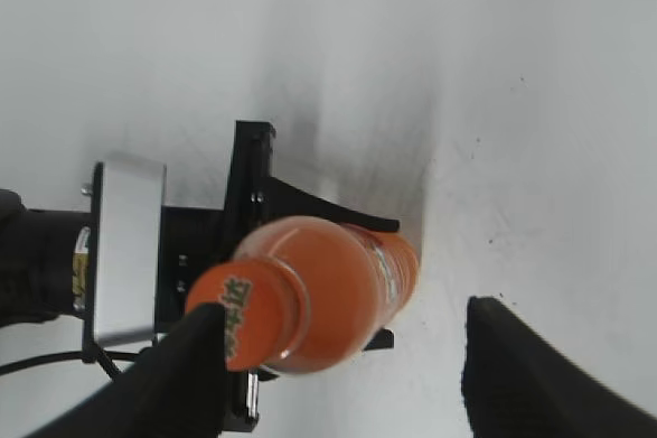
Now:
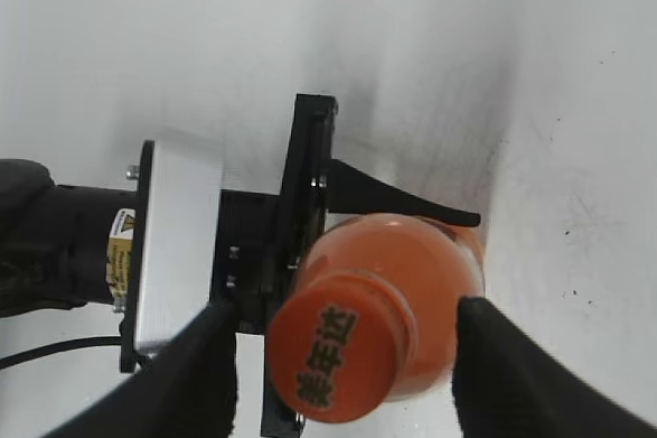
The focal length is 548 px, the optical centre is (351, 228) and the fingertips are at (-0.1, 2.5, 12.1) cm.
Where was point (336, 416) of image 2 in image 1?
[239, 364]
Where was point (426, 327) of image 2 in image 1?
[322, 303]
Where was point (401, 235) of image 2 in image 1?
[305, 230]
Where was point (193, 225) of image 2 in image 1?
[139, 231]
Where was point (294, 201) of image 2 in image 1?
[237, 214]
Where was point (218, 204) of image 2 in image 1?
[160, 214]
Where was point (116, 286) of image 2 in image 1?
[82, 296]
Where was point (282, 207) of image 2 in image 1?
[226, 220]
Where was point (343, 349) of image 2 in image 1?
[242, 310]
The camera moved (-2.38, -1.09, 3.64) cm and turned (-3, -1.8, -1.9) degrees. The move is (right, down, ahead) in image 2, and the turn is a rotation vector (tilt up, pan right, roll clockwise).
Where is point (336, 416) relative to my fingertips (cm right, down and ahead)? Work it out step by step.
In image 1: (239, 364)
Lens distortion: small
With the camera's turn undone = (239, 364) rotated by (3, 1.8, 1.9) degrees = (254, 330)
Parallax in y = 330 - 416 = -86 px
Pixels from centre = 330 - 228 = 102 px
Depth = (focal length × move down - pixels from centre × move ahead) / parallax = (548 × (-1.09) - 102 × 3.64) / (-86) = (-597.32 - 371.28) / (-86) = -968.6 / (-86) = 11.3 cm
Right of the camera = (x - centre x) × depth / focal length = (336 - 351) × 11.3 / 548 = -0.3 cm
Down from the camera = (y - centre y) × depth / focal length = (416 - 228) × 11.3 / 548 = 3.9 cm
From the fingertips = (right, down, depth) - fingertips = (-0.3, 3.9, 11.3) - (-0.1, 2.5, 12.1) = (-0.2, 1.4, -0.8) cm
Between the fingers? yes
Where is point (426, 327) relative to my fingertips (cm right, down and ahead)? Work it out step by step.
In image 1: (322, 303)
Lens distortion: small
With the camera's turn undone = (322, 303) rotated by (3, 1.8, 1.9) degrees = (337, 273)
Parallax in x = 337 - 426 = -89 px
Pixels from centre = 337 - 351 = -14 px
Depth = (focal length × move right - pixels from centre × move ahead) / parallax = (548 × (-2.38) - (-14) × 3.64) / (-89) = (-1304.24 - (-50.96)) / (-89) = -1253.28 / (-89) = 14.1 cm
Right of the camera = (x - centre x) × depth / focal length = (426 - 351) × 14.1 / 548 = 1.9 cm
Down from the camera = (y - centre y) × depth / focal length = (327 - 228) × 14.1 / 548 = 2.5 cm
From the fingertips = (right, down, depth) - fingertips = (1.9, 2.5, 14.1) - (-0.1, 2.5, 12.1) = (2.0, 0.0, 2.0) cm
Between the fingers? no
